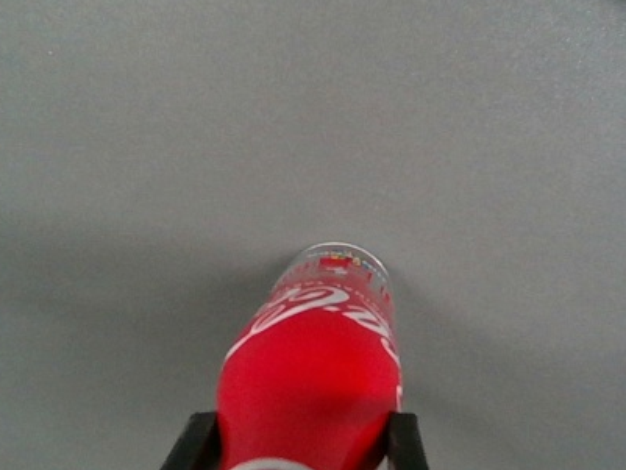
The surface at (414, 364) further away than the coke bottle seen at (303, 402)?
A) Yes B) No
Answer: A
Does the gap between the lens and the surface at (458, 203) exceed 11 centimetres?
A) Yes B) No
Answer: A
